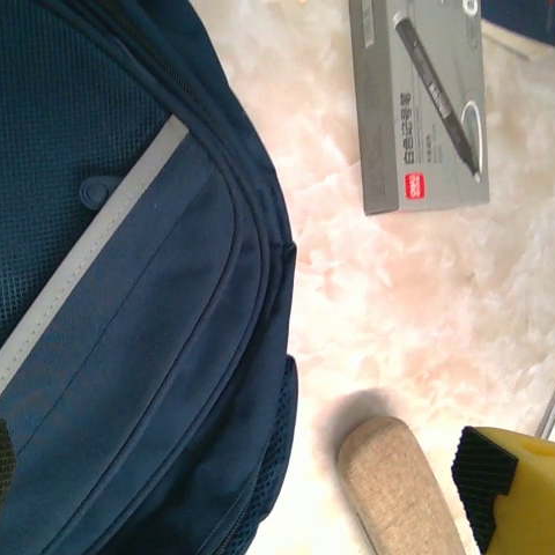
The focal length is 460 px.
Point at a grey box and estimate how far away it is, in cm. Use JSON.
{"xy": [414, 170], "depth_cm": 28.9}
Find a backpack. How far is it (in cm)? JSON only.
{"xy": [82, 249], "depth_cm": 18.1}
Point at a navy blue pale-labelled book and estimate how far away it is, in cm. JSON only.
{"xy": [524, 26], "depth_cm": 35.5}
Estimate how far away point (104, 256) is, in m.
0.185
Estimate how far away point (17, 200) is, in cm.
17.4
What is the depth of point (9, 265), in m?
0.173
